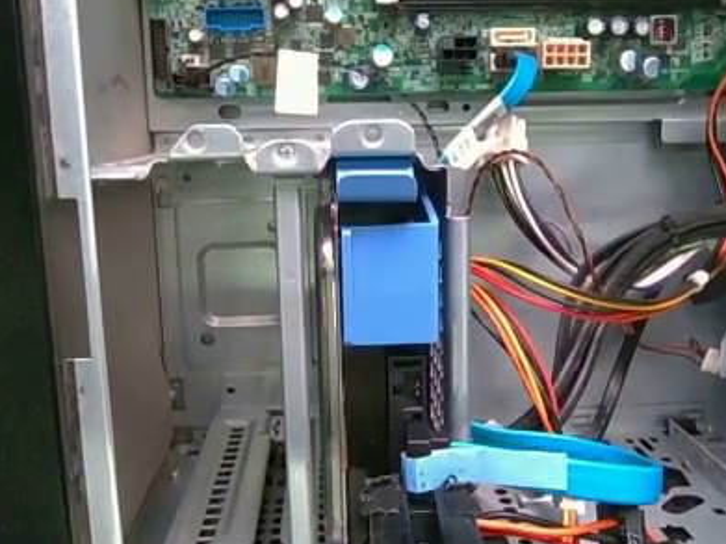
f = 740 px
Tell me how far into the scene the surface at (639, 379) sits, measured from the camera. It's about 0.335m away.
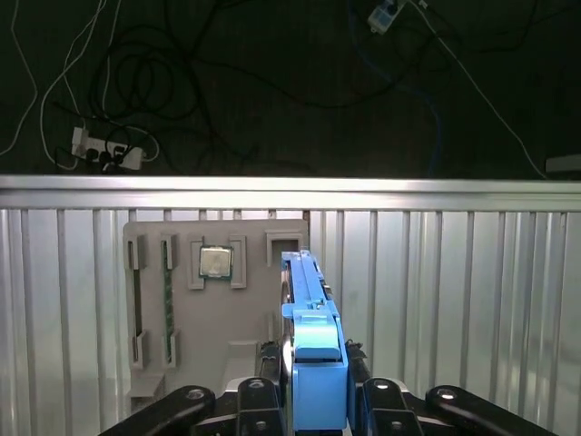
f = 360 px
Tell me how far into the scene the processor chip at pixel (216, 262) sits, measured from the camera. It's about 0.393m away.
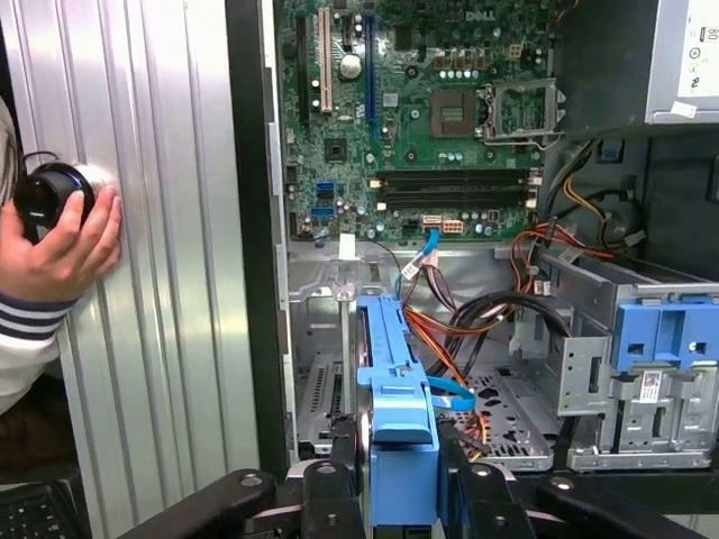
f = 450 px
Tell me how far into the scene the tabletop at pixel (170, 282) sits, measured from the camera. It's about 0.468m away.
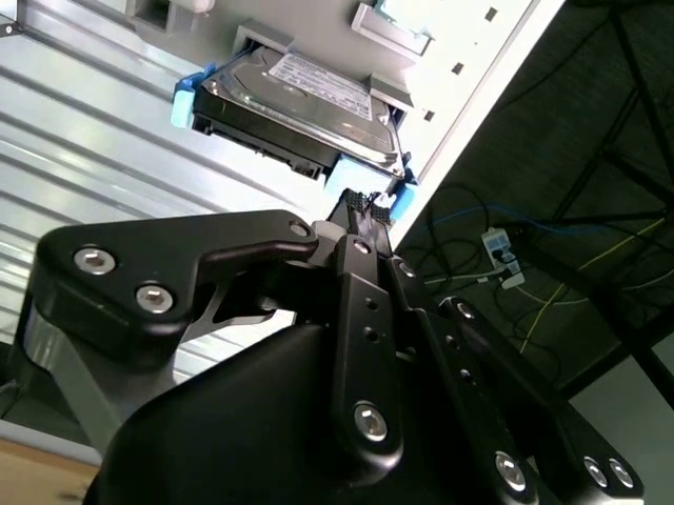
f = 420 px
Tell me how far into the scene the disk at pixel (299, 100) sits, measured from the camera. It's about 0.204m away.
